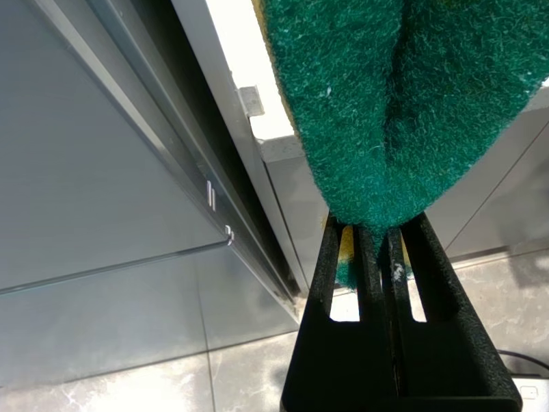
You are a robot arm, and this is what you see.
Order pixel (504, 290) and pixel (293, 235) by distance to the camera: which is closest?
pixel (293, 235)
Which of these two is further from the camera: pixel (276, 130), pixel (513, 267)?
pixel (513, 267)
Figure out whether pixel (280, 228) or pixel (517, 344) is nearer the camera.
pixel (280, 228)
